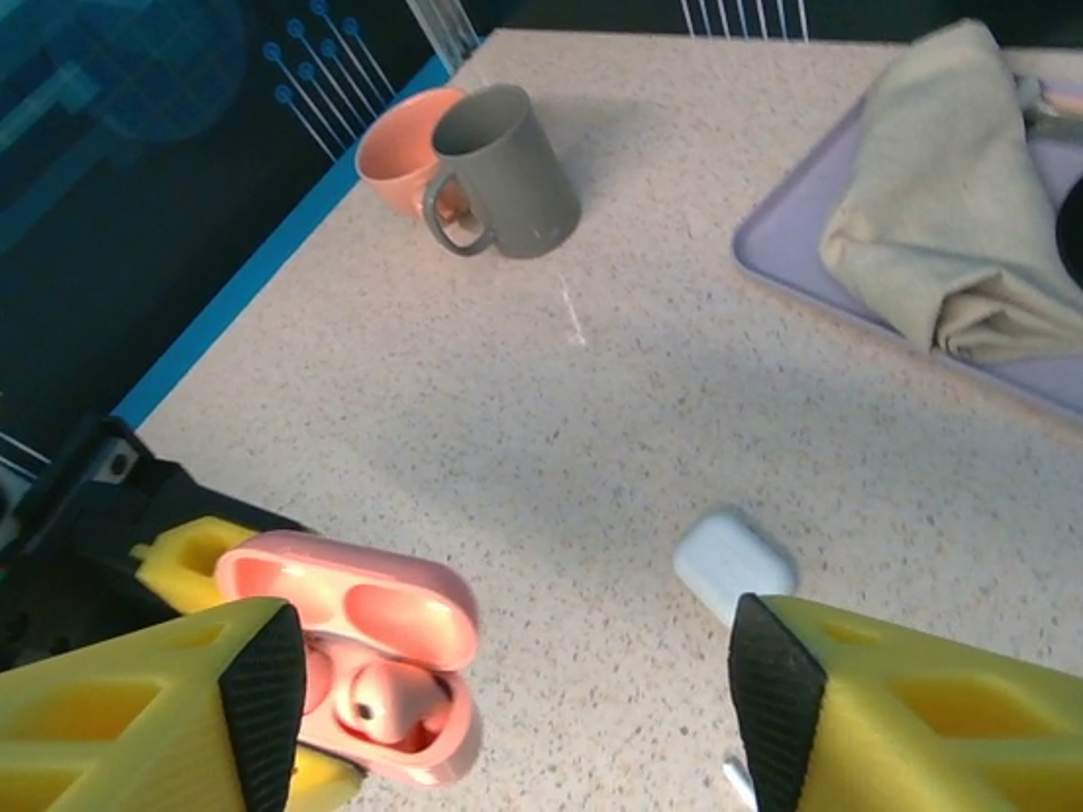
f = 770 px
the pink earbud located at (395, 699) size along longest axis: 21 millimeters.
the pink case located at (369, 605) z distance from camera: 157 millimeters.
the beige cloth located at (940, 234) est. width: 128 millimeters.
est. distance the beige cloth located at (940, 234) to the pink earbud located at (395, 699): 436 millimeters.
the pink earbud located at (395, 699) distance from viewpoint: 147 millimeters.
